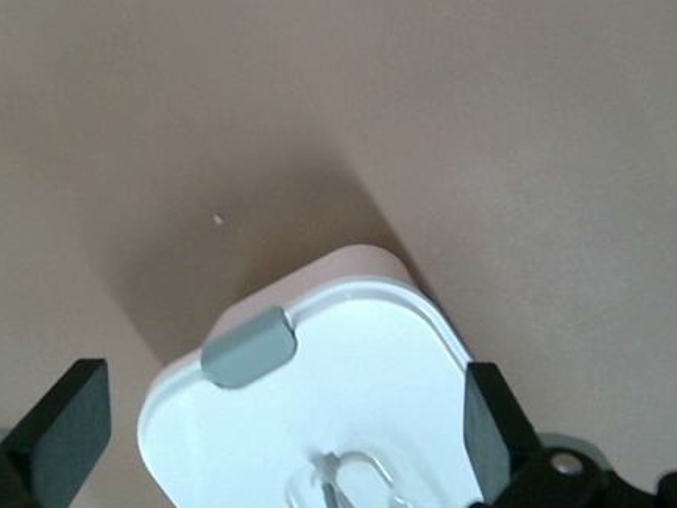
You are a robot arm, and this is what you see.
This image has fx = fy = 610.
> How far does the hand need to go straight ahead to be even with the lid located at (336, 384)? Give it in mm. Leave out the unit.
231
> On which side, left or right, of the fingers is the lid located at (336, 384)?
right
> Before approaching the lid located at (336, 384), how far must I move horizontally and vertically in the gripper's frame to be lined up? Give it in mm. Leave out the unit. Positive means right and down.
[18, 104]
